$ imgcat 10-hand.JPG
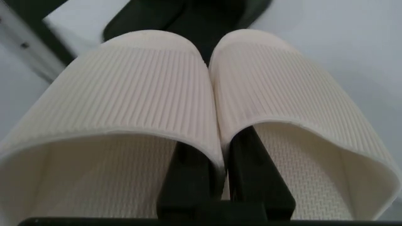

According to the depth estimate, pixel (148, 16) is 15 inches from the camera.
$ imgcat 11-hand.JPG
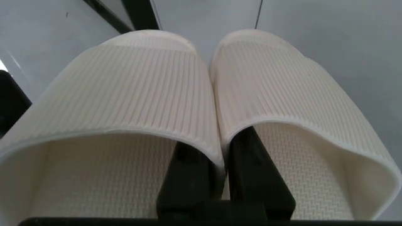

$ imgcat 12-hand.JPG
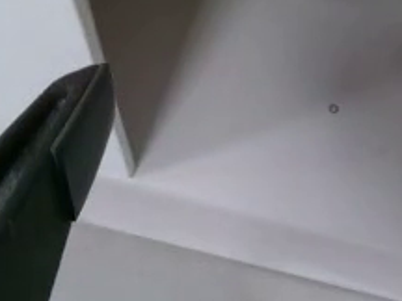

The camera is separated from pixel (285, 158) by 18 inches.
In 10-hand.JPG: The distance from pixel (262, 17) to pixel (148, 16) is 9 inches.
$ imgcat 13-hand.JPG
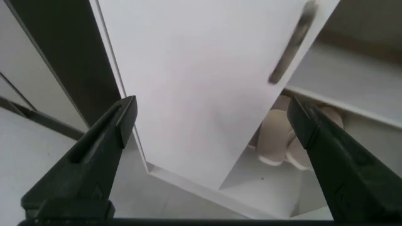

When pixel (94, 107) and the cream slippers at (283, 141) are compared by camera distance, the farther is pixel (94, 107).
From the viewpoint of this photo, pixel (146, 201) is 29 inches away.
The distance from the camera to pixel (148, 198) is 30 inches.
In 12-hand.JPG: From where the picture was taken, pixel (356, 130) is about 18 inches away.
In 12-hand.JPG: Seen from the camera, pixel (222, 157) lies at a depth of 18 inches.
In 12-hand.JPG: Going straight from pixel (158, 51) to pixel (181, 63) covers 1 inch.
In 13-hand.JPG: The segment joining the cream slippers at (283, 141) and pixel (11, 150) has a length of 40 inches.
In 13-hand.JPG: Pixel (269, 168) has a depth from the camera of 27 inches.
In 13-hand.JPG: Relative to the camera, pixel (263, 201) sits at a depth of 25 inches.
